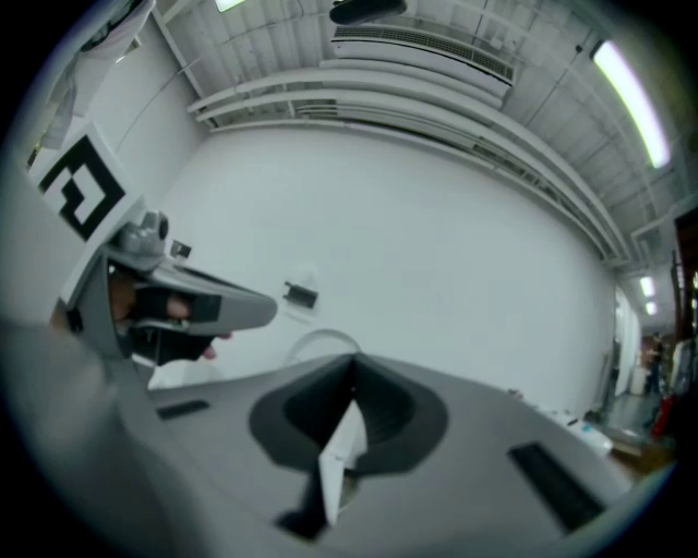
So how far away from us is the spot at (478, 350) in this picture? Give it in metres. Approx. 0.796 m
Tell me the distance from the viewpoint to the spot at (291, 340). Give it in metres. Approx. 0.844 m
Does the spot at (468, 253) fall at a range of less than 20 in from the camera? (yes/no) No
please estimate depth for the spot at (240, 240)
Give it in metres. Approx. 1.001 m
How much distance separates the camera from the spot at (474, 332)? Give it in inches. Approx. 32.4 in
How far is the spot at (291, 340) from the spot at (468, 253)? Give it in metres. Approx. 1.210 m
